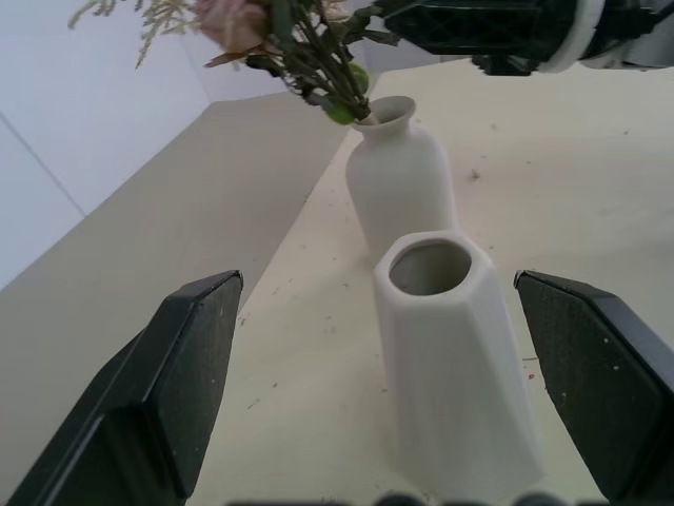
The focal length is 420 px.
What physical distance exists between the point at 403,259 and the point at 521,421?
0.309 ft

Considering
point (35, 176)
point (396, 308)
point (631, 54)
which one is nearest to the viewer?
point (396, 308)

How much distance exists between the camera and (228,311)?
0.09 m

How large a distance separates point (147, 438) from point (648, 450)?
75mm

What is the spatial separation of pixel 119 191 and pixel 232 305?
71.8 cm

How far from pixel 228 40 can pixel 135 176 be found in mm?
601

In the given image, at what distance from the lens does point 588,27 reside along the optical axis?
0.20 meters

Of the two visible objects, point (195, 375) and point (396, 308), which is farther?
point (396, 308)

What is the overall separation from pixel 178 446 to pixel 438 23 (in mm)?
202

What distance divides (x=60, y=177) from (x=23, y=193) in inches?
2.35

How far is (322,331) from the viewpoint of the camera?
335 millimetres

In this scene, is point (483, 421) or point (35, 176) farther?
point (35, 176)

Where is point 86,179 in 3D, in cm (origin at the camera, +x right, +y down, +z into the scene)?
(-40.3, -12.4, 65.9)

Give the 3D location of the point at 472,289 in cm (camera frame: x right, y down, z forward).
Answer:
(4.5, 1.1, 13.8)

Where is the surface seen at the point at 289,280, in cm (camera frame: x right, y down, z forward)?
(-4.6, 2.3, 39.5)

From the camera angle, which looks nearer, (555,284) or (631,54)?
(555,284)

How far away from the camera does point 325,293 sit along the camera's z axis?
366 millimetres

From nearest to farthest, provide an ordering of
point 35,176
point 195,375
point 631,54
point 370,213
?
point 195,375, point 631,54, point 370,213, point 35,176

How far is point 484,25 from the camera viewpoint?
0.19 metres

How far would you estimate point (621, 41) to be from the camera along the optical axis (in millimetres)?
214

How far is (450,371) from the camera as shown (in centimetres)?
15.2

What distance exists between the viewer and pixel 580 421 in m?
0.08

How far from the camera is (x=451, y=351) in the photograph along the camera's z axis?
5.77 inches
